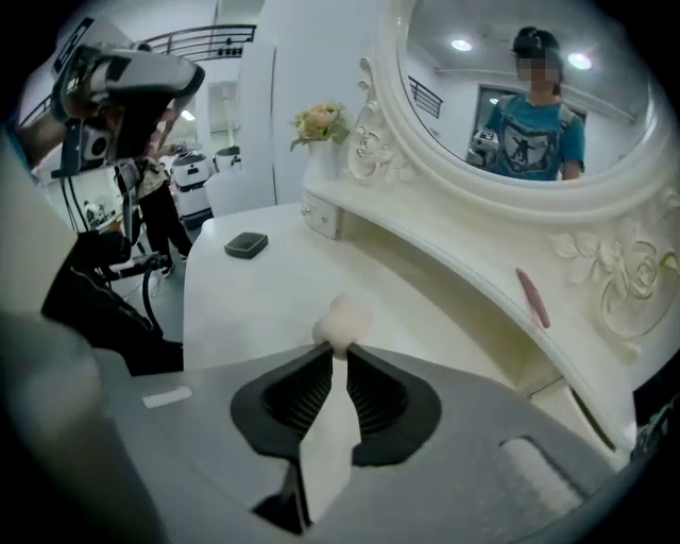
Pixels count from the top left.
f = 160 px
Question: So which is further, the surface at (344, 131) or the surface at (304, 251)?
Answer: the surface at (344, 131)

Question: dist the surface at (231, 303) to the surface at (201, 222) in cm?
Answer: 234.5 centimetres

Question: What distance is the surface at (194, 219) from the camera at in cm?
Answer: 162.7 centimetres

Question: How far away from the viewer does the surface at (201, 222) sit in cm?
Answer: 169.6 centimetres

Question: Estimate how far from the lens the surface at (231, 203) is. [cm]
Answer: 121.6 centimetres

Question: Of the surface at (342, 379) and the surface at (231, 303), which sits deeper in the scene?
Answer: the surface at (231, 303)

